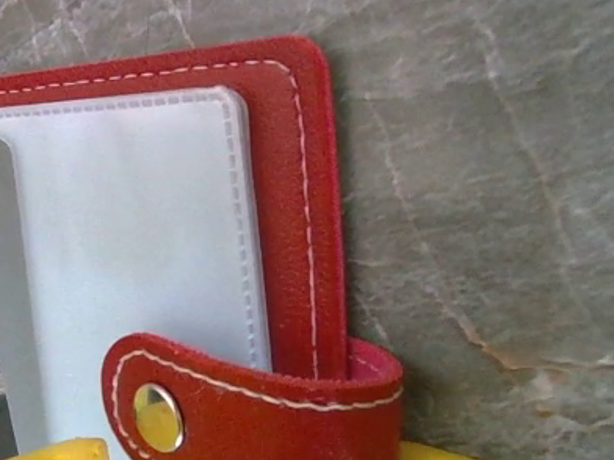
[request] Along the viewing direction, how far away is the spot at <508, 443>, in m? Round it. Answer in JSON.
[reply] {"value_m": 0.09}
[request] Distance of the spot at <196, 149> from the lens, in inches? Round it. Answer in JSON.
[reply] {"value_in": 3}
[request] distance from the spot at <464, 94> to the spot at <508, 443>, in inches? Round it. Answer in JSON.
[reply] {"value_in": 2}
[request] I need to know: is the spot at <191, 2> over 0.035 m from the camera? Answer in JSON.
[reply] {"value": true}
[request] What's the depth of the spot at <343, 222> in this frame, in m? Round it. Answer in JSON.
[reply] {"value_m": 0.09}
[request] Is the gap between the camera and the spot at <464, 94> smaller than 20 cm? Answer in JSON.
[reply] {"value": true}
